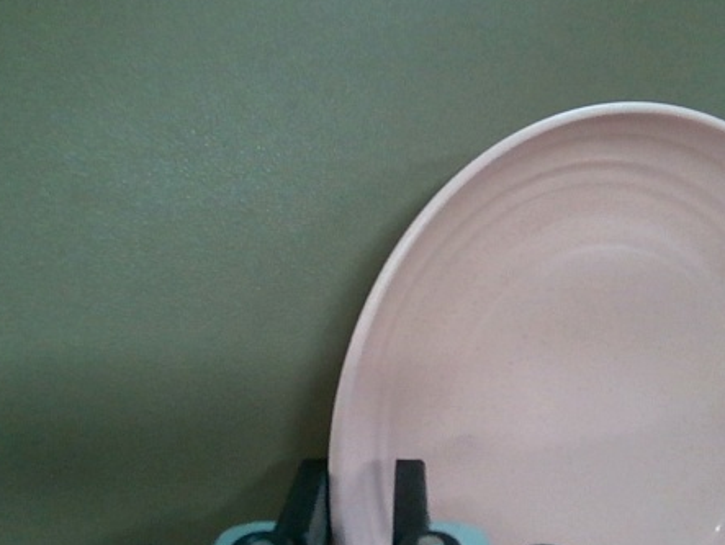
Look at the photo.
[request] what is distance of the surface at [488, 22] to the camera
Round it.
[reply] 0.19 m from the camera.
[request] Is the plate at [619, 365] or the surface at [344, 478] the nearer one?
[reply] The surface at [344, 478].
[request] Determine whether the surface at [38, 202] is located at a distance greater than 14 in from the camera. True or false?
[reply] false
